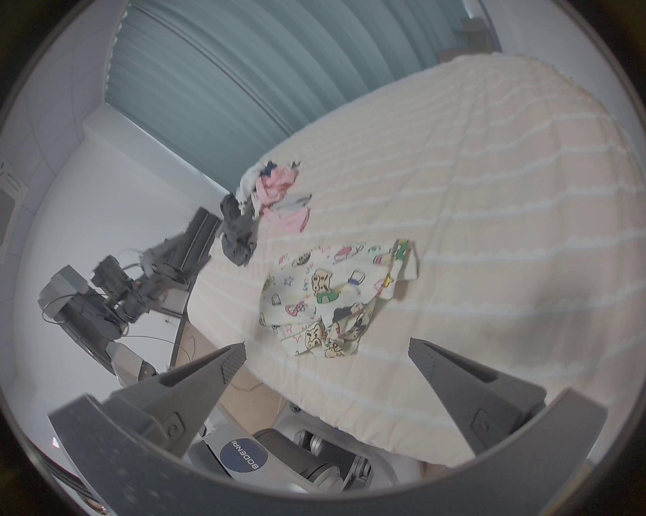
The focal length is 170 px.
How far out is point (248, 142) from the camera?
62.36 inches

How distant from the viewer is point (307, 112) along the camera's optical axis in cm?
121.9

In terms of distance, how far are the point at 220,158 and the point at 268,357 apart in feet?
7.902

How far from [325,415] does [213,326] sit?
568 millimetres

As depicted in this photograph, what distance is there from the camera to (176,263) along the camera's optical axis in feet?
6.139

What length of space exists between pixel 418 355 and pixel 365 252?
0.222 metres

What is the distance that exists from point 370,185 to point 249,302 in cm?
47.6

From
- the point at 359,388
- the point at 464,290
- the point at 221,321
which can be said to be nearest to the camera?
the point at 464,290

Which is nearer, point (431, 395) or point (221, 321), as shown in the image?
point (431, 395)

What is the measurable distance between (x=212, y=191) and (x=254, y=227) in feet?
7.430

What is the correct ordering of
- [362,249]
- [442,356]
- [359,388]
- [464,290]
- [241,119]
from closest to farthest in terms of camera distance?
1. [442,356]
2. [464,290]
3. [359,388]
4. [362,249]
5. [241,119]

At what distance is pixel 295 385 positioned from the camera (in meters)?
0.293

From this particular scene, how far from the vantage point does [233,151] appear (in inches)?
67.42

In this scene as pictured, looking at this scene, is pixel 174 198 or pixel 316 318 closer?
pixel 316 318

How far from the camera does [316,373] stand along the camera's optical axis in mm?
280

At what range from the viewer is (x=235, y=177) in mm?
2139

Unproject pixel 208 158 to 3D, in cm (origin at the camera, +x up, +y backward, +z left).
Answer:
(132.2, -184.6, 152.0)

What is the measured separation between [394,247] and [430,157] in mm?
263

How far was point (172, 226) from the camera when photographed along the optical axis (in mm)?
1968

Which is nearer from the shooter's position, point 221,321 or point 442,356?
point 442,356

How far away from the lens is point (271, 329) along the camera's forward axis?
388 millimetres

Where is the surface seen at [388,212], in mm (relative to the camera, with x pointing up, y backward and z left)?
(95, -341, -136)

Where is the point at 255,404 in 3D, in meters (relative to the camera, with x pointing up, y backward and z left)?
(-0.934, -0.866, 0.433)
